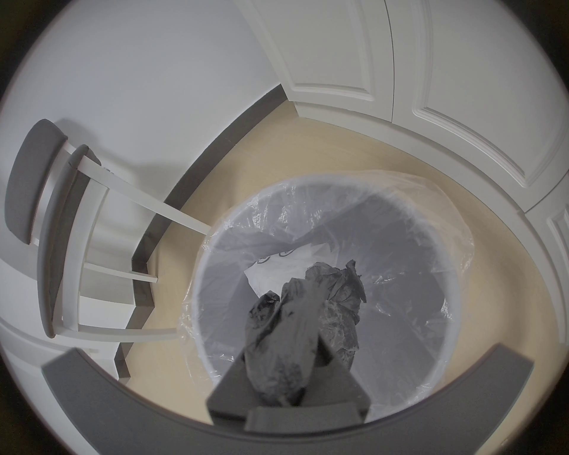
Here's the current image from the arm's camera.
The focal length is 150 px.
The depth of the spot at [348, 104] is 0.340 m.
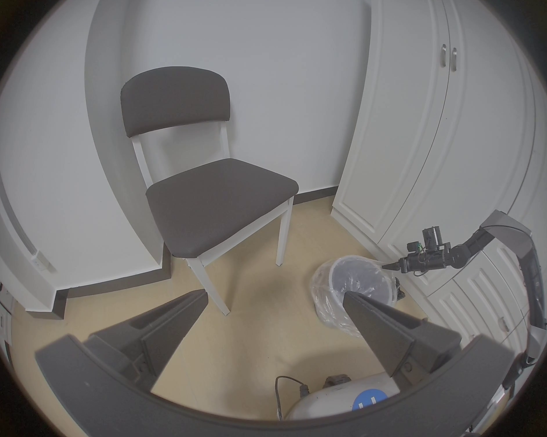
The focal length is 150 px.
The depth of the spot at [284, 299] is 0.590 m.
